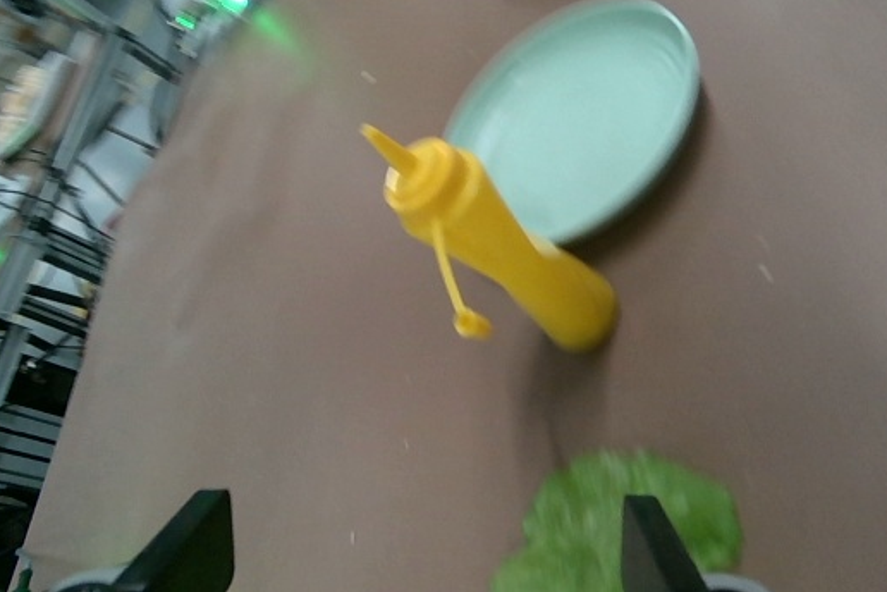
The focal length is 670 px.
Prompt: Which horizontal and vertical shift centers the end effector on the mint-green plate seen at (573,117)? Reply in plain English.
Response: Go 8.1 centimeters right and 12.7 centimeters up.

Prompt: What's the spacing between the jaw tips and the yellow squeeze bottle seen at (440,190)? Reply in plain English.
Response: My estimate: 14.6 centimeters.

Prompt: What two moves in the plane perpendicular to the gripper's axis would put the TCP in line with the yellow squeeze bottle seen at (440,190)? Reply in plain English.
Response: Shift 0.3 centimeters left and 7.8 centimeters up.

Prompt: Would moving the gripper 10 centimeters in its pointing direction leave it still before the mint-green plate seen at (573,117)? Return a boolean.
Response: True

